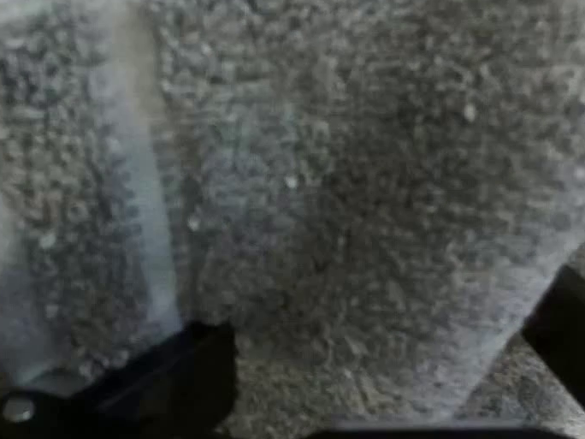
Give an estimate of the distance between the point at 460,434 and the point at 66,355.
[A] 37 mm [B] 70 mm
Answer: [B]
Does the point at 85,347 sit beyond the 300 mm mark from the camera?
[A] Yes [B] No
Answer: [B]
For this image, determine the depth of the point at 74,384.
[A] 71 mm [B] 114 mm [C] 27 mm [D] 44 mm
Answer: [B]
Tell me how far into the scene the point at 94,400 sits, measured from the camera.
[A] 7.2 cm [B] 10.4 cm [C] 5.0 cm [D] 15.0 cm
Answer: [B]
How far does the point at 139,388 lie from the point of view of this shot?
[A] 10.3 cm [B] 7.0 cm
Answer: [A]
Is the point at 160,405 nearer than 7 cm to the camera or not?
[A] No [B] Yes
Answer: [A]
